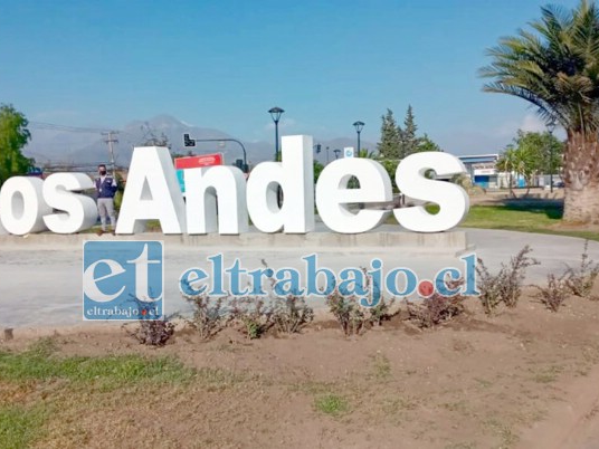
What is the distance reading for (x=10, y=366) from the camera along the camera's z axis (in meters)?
5.43

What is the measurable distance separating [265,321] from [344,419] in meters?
2.33

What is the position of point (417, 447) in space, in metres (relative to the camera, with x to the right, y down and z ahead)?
(0.76, 1.43, 3.97)

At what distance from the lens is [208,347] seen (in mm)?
5948

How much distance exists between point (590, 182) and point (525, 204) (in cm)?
1375

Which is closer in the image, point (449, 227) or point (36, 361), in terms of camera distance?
point (36, 361)

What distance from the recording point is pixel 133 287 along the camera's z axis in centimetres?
934

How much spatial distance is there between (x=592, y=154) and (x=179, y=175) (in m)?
16.4

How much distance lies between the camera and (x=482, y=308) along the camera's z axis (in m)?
7.33

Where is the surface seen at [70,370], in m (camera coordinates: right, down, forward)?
(-2.00, 1.27, 5.33)

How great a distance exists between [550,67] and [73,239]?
15137 millimetres

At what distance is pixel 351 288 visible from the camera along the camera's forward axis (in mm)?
8263

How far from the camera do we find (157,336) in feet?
19.7

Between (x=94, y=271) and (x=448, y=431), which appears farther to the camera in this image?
(x=94, y=271)

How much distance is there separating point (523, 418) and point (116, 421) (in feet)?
9.45

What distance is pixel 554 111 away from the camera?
20124 mm

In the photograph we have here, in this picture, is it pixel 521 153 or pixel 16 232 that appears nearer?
pixel 16 232

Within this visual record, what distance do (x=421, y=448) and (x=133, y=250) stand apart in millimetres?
11163

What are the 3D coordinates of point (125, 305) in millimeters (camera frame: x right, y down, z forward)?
(-2235, 1042, 7859)

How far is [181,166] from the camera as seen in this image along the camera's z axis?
1209 inches

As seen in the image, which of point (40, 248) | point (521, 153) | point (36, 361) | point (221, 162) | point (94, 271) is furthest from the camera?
point (521, 153)

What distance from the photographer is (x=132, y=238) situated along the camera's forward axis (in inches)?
588

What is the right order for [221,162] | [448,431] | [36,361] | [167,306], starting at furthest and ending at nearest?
[221,162], [167,306], [36,361], [448,431]
